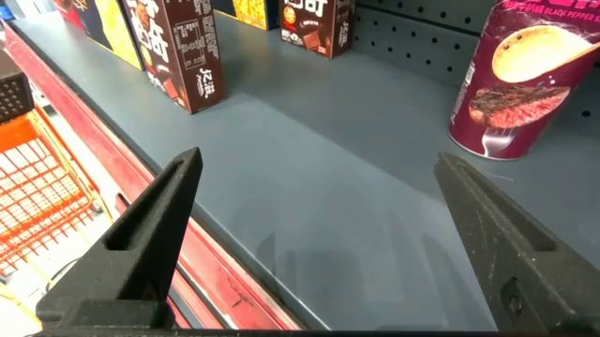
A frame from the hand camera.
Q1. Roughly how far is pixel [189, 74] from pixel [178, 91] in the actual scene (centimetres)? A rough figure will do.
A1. 3 centimetres.

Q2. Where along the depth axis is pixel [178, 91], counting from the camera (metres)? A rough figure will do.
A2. 0.33 metres.

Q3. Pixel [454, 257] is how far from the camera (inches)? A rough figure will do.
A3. 8 inches.

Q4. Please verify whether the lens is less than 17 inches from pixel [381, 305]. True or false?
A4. True.

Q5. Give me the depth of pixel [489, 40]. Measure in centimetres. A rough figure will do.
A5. 24 centimetres.

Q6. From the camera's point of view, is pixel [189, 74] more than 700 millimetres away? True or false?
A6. False.

